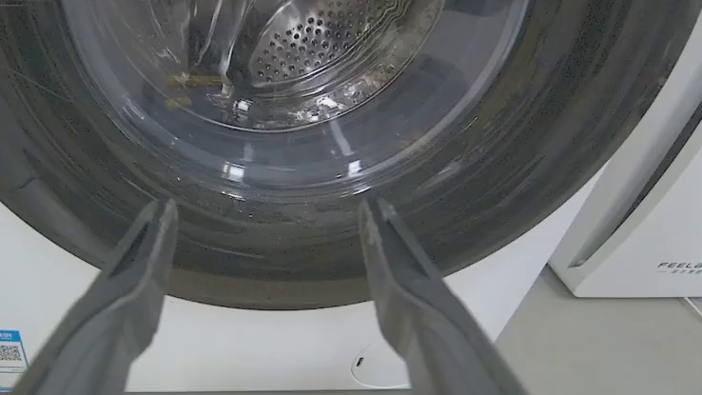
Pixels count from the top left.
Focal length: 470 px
Query: Let me know how far beyond pixel (x=336, y=83) pixel (x=582, y=222) sits along the viewing direction.
[A] 239 millimeters
[B] 466 millimeters
Result: [B] 466 millimeters
Query: Please determine whether pixel (x=84, y=169) is closer to the camera than pixel (x=674, y=99).
[A] No
[B] Yes
Result: [B] Yes
Query: In terms of depth, which comes first from the camera: pixel (x=270, y=161) or pixel (x=527, y=331)?
[A] pixel (x=270, y=161)
[B] pixel (x=527, y=331)
Result: [A] pixel (x=270, y=161)
Query: Estimate depth: pixel (x=622, y=390).
[A] 743 millimeters
[B] 430 millimeters
Result: [A] 743 millimeters
Query: Tell me how far it is between pixel (x=527, y=331) and pixel (x=582, y=222).
[A] 606 millimeters
[B] 359 millimeters
[C] 213 millimeters
[D] 126 millimeters
Result: [C] 213 millimeters
Query: Kindly provide the distance between pixel (x=270, y=161) and pixel (x=622, y=390).
[A] 320 millimeters
[B] 1370 millimeters
[C] 2835 millimeters
[D] 662 millimeters
Result: [D] 662 millimeters
